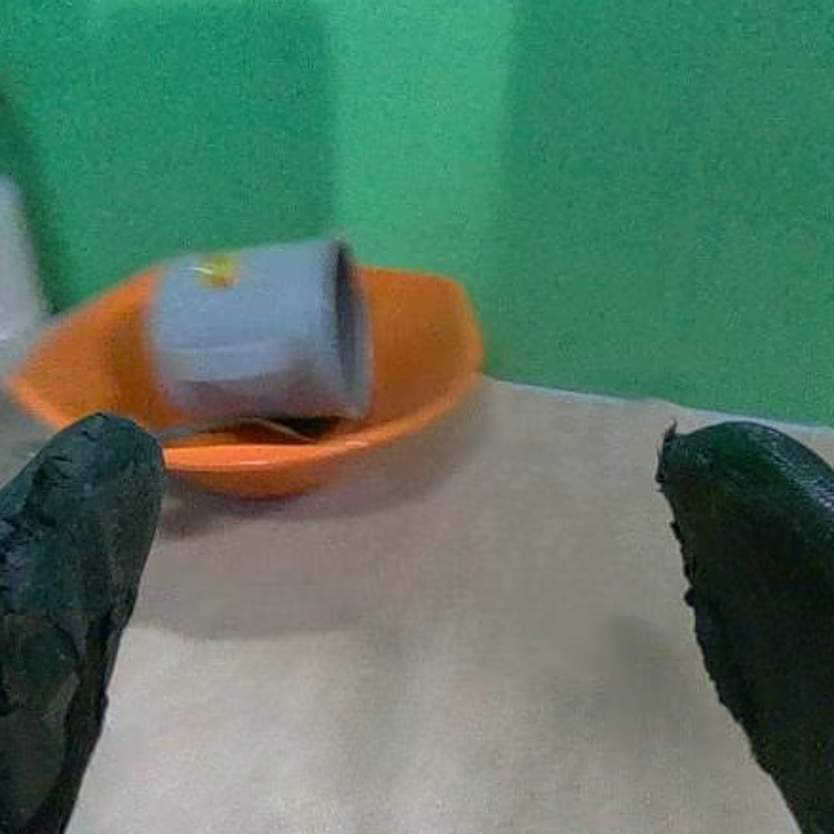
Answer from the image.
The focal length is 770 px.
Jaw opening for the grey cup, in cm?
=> approx. 9.5 cm
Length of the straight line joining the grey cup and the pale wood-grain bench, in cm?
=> approx. 14.8 cm
